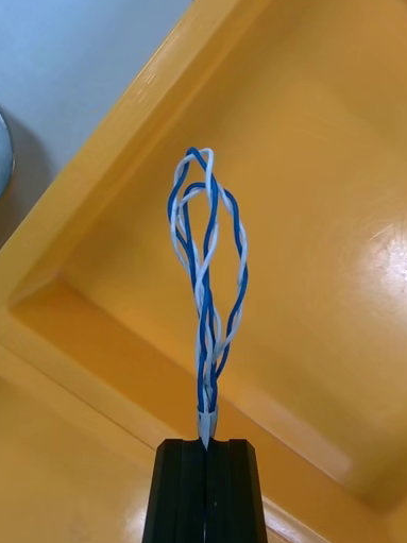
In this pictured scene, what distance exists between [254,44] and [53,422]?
0.28 m

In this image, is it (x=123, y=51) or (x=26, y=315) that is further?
(x=123, y=51)

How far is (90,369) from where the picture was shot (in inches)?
8.68

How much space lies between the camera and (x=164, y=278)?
0.896 ft

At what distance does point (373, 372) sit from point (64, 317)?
208mm

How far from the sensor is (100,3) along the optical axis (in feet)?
0.77

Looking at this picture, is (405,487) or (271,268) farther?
(405,487)

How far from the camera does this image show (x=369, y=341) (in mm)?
287

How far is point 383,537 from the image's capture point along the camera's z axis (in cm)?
29.5

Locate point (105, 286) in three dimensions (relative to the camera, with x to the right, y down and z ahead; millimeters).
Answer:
(-63, 9, 273)

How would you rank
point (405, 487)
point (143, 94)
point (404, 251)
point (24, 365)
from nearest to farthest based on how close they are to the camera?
point (143, 94), point (24, 365), point (404, 251), point (405, 487)

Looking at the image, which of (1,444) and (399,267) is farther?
(1,444)

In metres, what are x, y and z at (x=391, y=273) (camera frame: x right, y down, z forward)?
(0.124, 0.001, 0.276)

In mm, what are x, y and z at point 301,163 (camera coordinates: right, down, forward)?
(61, -68, 258)

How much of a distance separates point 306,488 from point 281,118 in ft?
0.78

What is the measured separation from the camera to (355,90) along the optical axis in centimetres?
24.8

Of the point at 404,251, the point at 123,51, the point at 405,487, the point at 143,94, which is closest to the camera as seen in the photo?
the point at 143,94

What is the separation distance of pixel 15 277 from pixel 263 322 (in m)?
0.15

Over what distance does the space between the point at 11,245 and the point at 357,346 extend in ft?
0.74

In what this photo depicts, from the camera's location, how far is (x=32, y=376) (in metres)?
0.22

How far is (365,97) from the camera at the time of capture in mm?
249

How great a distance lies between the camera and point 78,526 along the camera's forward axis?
315 millimetres

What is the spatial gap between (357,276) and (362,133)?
0.09m
